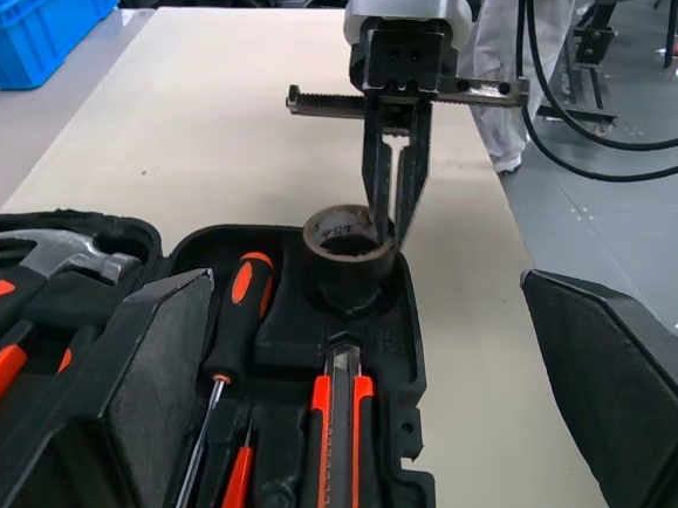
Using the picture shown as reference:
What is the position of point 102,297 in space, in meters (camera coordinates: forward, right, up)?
(0.248, -0.129, -0.024)

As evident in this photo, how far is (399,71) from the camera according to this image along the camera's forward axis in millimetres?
215

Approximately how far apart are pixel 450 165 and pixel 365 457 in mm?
271

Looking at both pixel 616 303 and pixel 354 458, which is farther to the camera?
pixel 354 458

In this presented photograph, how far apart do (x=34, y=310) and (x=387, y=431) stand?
19.1 cm

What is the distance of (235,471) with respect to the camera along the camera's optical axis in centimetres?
18.5

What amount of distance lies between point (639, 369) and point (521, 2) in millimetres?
253

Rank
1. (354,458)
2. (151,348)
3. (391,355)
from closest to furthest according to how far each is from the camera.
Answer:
(151,348), (354,458), (391,355)

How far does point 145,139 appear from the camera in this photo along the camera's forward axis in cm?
41.7

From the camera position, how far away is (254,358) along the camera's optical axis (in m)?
0.23

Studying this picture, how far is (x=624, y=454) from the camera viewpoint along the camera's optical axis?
2.71 inches

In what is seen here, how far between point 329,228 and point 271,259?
0.04 m

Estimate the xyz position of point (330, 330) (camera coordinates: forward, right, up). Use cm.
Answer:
(24.1, -0.4, -4.0)

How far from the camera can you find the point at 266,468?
187 mm

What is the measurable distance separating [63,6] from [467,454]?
0.65 meters

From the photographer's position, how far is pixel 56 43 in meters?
0.53

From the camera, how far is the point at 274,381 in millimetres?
226

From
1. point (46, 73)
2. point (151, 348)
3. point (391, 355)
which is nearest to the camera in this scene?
point (151, 348)

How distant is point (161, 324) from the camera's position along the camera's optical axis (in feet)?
0.24

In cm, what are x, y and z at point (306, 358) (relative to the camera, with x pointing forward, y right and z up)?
(22.7, -1.6, -5.2)

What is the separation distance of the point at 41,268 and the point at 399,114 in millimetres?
221

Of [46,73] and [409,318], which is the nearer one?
[409,318]

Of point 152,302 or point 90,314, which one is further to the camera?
point 90,314
